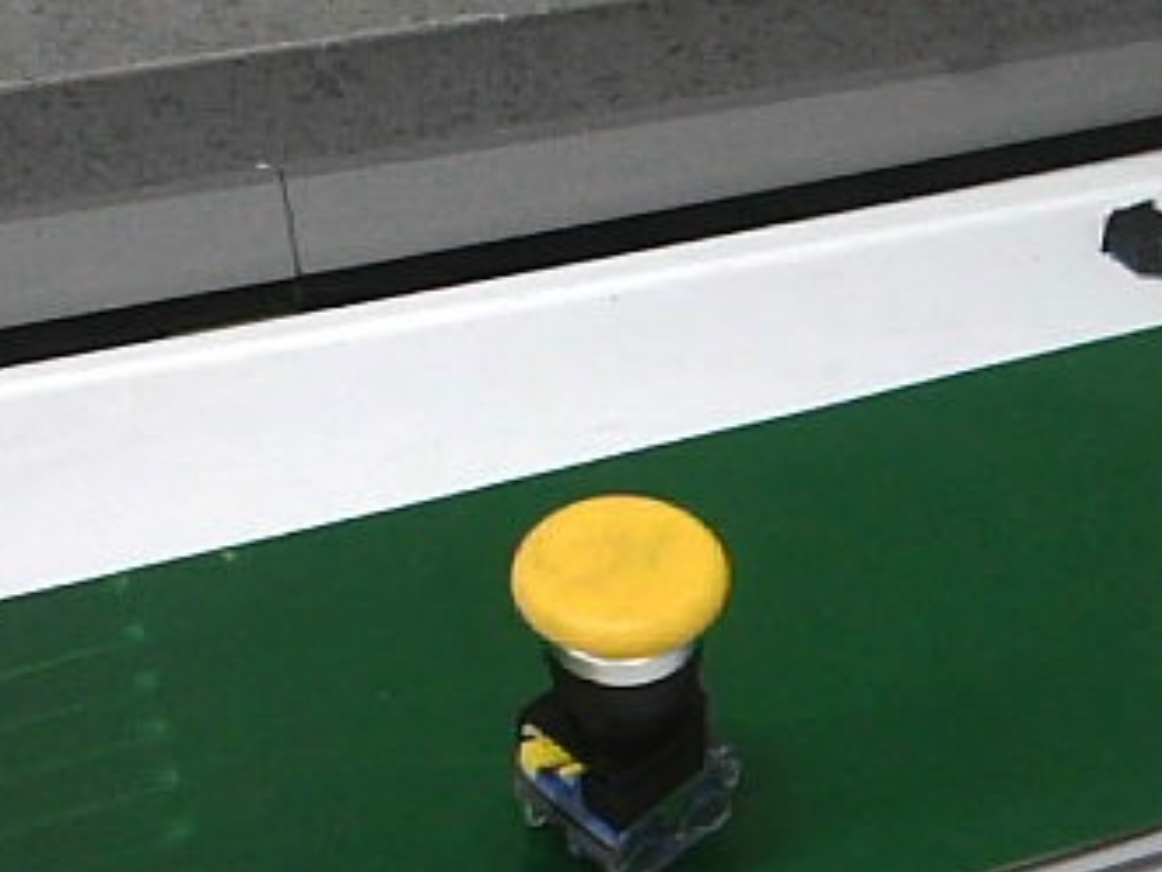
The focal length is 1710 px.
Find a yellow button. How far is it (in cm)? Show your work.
Pixel: (621, 576)
Edge pixels: (512, 577), (729, 577)
Span in pixels = 729 - 512 = 217 px
Real span: about 3.7 cm
Depth = focal length * real span / span in pixels = 1710 * 3.7 / 217 = 29.2 cm
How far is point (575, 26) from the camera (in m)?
0.536
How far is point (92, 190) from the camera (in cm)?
53.1
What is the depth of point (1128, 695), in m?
0.376
